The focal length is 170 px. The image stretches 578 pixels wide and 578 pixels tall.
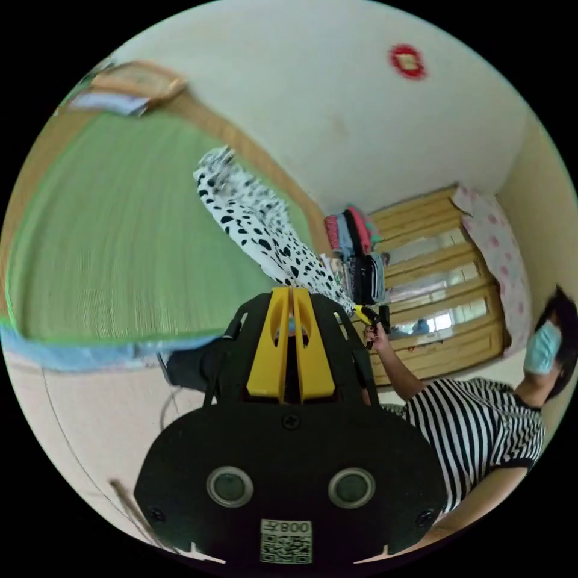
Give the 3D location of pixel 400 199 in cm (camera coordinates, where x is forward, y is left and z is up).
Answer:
(139.7, -114.9, 99.8)

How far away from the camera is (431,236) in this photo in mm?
1263

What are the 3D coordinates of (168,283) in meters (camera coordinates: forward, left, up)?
(0.222, 0.192, 0.016)

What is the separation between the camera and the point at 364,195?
4.308ft

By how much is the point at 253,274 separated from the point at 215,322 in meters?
0.164

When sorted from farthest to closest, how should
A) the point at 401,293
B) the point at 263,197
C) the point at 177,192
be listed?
1. the point at 401,293
2. the point at 263,197
3. the point at 177,192

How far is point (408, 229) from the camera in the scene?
4.486 feet

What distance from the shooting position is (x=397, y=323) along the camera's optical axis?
139.6 centimetres

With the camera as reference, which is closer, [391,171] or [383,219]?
[391,171]

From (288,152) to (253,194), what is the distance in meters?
0.584

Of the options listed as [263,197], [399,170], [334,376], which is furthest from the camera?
[399,170]

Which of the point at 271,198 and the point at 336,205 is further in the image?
the point at 336,205

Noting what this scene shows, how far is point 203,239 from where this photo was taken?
30.7 cm

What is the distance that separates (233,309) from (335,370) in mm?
285

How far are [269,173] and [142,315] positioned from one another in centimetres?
87.1

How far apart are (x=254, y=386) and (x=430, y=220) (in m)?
2.018

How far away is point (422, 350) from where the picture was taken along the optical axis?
1.218 meters

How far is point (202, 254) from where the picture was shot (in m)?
0.296

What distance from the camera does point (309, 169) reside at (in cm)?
97.2

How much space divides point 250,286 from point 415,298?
158.7 centimetres

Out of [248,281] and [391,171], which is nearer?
[248,281]

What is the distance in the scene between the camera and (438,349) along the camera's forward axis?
114.0 cm

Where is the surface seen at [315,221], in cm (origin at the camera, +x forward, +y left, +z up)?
(118.8, -18.4, 54.6)
